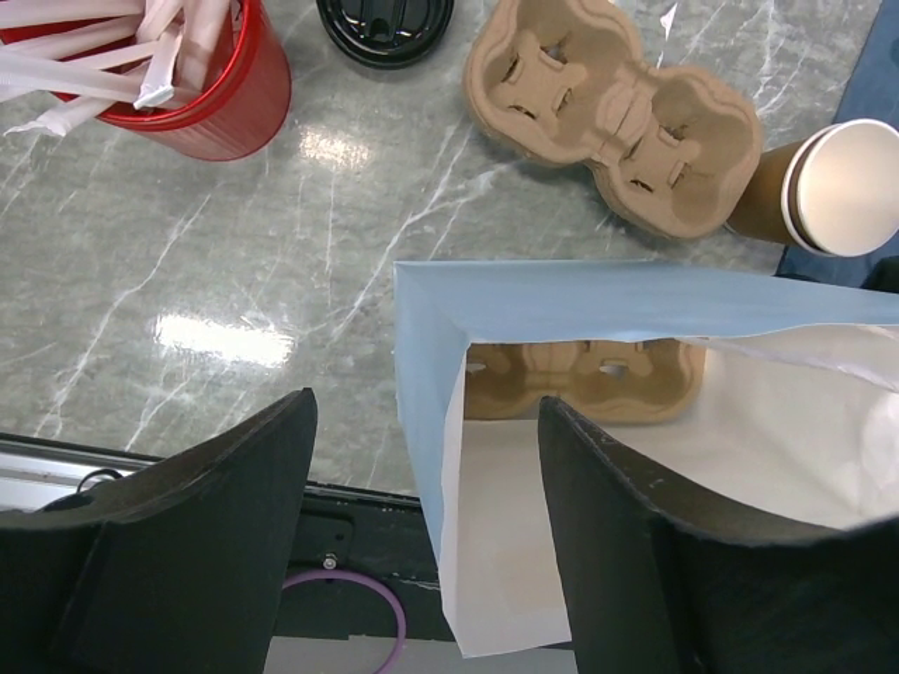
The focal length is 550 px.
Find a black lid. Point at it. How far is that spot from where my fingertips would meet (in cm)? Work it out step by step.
Where the fingertips would meet: at (425, 406), depth ~ 14.9 cm
Black lid: at (382, 34), depth ~ 36.9 cm
Forward = object depth - fingertip depth = 36.9 - 14.9 = 22.0 cm
Right of the fingertips ~ -3.8 cm
Down from the fingertips ~ -22.5 cm
Straight-line distance = sqrt(forward**2 + right**2 + down**2) = sqrt(22.0**2 + (-3.8)**2 + (-22.5)**2) = 31.7 cm
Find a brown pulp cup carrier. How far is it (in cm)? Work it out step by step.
Position in the image: (559, 84)
Edge pixels: (484, 29), (743, 188)
Span in the image = sqrt((743 - 484)**2 + (188 - 29)**2) = 304 px
Physical span ~ 21.2 cm
Distance = focal length * physical span / span in the image = 550 * 21.2 / 304 = 38.4 cm
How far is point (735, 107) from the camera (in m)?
0.38
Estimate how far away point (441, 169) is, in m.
0.41
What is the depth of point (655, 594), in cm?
6.6
